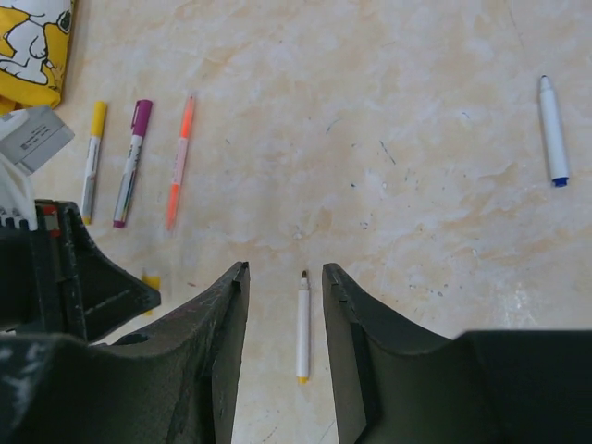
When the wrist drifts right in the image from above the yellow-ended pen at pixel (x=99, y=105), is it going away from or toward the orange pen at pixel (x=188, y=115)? toward
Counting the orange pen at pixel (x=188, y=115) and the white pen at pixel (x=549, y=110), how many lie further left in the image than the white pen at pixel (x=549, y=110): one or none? one
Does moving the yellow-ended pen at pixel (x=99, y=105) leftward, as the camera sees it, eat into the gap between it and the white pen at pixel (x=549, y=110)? no
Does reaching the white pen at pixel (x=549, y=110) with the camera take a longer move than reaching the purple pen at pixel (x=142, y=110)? no
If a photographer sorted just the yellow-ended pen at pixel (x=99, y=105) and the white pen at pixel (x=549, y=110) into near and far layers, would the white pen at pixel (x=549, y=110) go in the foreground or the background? the foreground
